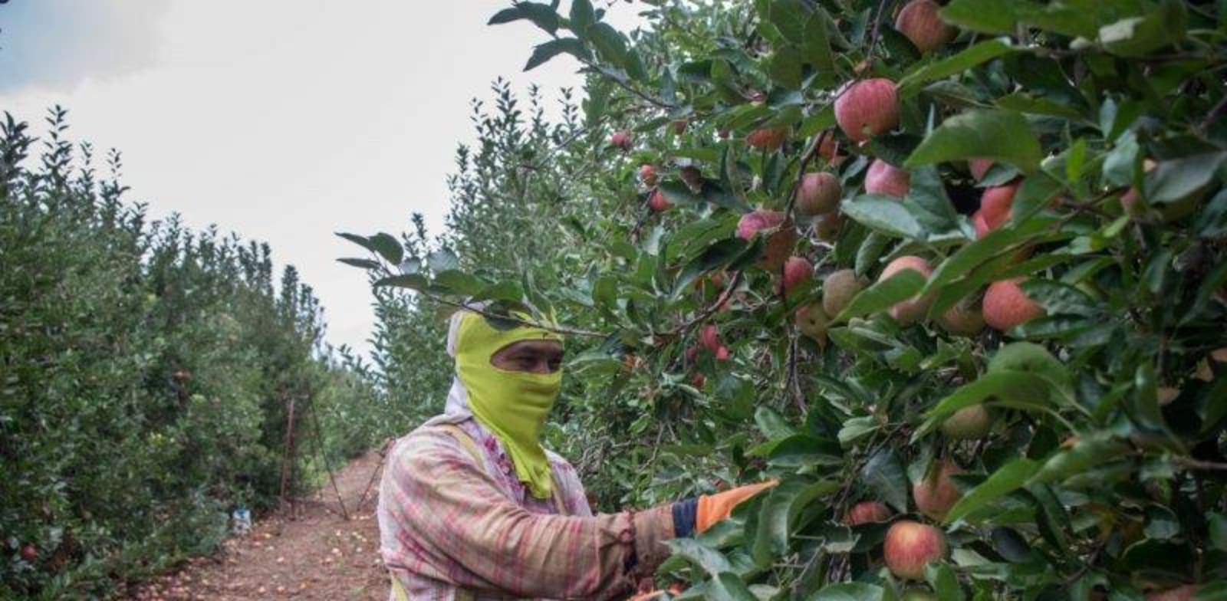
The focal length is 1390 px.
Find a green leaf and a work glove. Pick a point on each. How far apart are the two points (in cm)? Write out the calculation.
Green leaf: pixel (981, 140), depth ≈ 139.3 cm
Work glove: pixel (724, 503), depth ≈ 224.9 cm
Gap in the image plane ≈ 52.4 cm
Depth gap = 224.9 - 139.3 = 85.6 cm
Total distance = sqrt(gap in the image plane^2 + depth gap^2) = sqrt(52.4^2 + 85.6^2) = 100.4 cm
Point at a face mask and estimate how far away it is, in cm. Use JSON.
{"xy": [509, 396], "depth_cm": 296.1}
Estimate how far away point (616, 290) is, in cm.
210.8
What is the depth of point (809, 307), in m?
1.989
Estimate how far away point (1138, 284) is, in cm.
143.3
